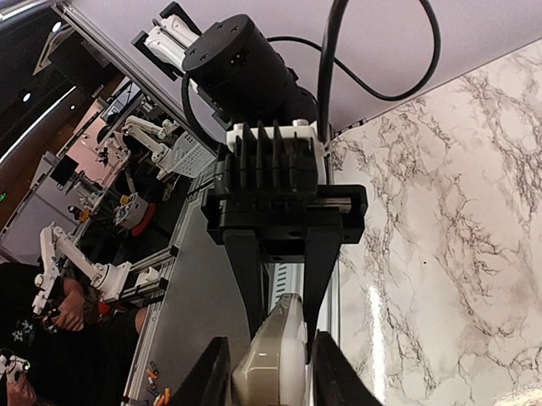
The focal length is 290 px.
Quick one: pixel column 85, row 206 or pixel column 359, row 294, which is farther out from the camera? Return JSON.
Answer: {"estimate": "pixel column 85, row 206"}
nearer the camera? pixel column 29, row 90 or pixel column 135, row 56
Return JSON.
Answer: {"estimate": "pixel column 135, row 56"}
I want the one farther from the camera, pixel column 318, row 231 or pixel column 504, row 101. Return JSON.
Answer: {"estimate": "pixel column 504, row 101"}
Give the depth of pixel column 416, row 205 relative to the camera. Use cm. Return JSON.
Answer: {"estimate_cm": 40.4}
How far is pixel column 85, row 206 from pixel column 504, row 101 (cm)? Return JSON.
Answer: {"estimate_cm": 342.7}
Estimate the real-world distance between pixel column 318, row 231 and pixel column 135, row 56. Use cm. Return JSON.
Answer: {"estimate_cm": 70.1}
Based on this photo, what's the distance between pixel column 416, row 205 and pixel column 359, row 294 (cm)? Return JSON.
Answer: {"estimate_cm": 16.1}
